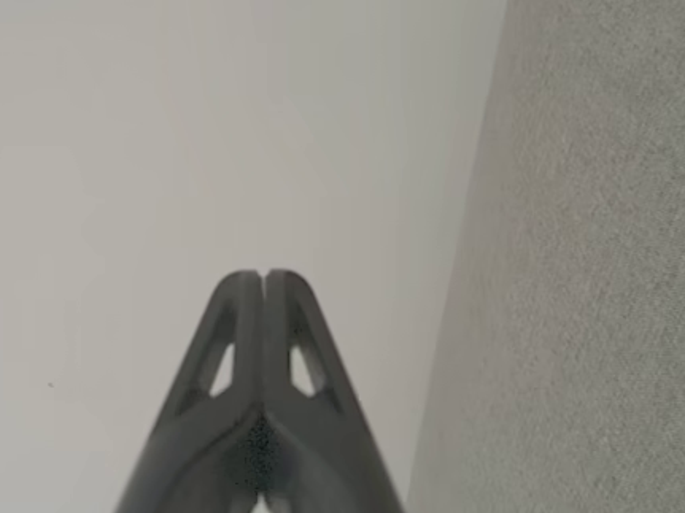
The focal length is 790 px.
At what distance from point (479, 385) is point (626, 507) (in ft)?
0.478

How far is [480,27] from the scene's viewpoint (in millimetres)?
572

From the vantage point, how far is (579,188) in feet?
0.953

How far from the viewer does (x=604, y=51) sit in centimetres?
26.8

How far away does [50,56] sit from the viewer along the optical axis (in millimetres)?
508

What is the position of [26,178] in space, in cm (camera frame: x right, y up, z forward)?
(-22.8, 5.5, 54.9)

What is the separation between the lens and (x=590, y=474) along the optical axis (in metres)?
0.290

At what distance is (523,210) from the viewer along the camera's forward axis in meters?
0.350

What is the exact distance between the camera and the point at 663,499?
0.245 m

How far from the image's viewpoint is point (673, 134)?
0.230 meters

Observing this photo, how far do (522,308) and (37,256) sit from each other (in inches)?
15.00

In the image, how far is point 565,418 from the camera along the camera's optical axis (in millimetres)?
310

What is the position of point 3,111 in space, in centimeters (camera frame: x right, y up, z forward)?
(-23.6, 10.0, 52.3)

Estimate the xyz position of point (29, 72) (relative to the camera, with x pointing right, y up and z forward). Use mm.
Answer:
(-214, 125, 511)
